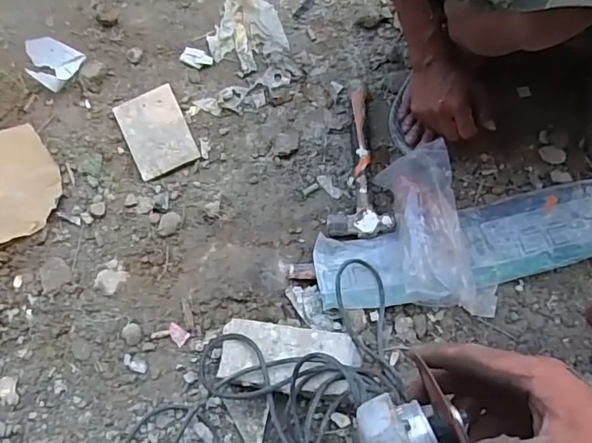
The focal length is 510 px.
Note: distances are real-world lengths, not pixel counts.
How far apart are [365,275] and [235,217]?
8.54 inches

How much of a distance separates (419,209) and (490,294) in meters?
0.153

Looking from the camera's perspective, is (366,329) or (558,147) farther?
(558,147)

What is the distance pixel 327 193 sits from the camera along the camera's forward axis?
77.3 centimetres

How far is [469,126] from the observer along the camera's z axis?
708 millimetres

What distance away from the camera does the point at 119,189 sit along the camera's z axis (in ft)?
2.594

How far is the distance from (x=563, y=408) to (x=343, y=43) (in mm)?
716

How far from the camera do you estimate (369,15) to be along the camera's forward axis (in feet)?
2.850

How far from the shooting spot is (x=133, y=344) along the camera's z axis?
0.692 m

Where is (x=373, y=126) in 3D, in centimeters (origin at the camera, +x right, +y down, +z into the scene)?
(12.3, -15.1, 81.1)

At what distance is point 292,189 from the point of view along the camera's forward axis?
78.1 centimetres

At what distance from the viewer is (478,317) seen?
26.98 inches

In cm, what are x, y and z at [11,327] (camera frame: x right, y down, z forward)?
(-39.3, 14.7, 71.2)

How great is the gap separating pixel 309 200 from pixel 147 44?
0.404 meters

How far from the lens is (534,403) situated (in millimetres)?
306

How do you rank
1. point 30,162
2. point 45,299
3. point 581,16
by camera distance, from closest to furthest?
1. point 581,16
2. point 45,299
3. point 30,162

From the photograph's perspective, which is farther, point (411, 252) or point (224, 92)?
point (224, 92)

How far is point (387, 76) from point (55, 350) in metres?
0.641

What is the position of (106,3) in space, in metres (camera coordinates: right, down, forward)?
(-0.334, -0.385, 0.905)

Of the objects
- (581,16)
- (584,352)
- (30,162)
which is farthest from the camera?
(30,162)

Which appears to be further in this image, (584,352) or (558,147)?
(558,147)

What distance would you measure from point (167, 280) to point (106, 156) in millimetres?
232

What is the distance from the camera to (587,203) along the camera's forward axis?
0.723 m
